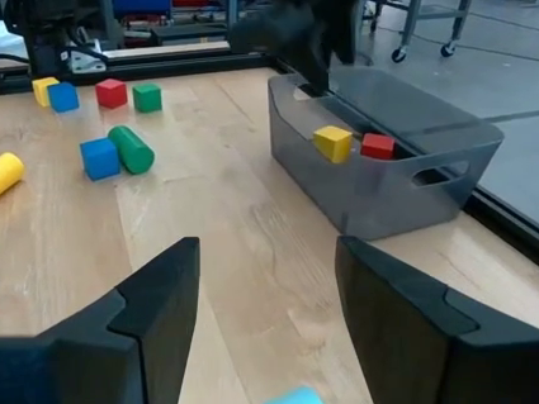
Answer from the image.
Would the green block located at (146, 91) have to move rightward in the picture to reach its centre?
yes
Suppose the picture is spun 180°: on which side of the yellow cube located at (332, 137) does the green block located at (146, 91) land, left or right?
right
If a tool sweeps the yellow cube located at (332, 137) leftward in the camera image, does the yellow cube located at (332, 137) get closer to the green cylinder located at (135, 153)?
yes
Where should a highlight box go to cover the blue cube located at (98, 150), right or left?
left
